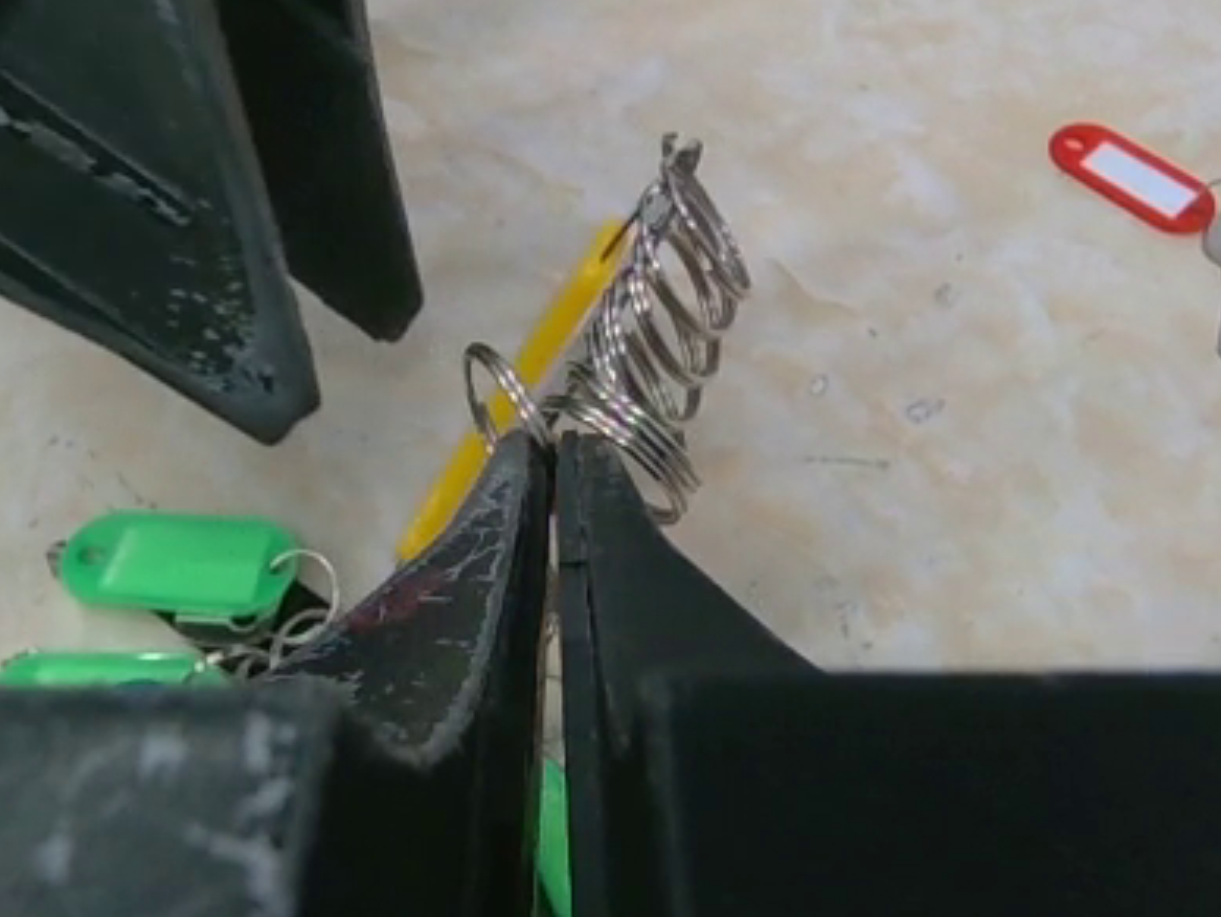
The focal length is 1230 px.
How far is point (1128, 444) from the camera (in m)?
0.285
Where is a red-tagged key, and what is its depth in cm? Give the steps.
Position in the image: (1093, 155)
Opposite edges: (1055, 132), (1207, 221)
Apparent span = √((1207 - 1055)² + (221 - 132)²) = 176 px
Physical span ≈ 4.8 cm
Distance from the camera = focal length × physical span / apparent span = 1230 × 4.8 / 176 = 33.5 cm
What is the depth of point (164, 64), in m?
0.172
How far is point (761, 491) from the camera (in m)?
0.273
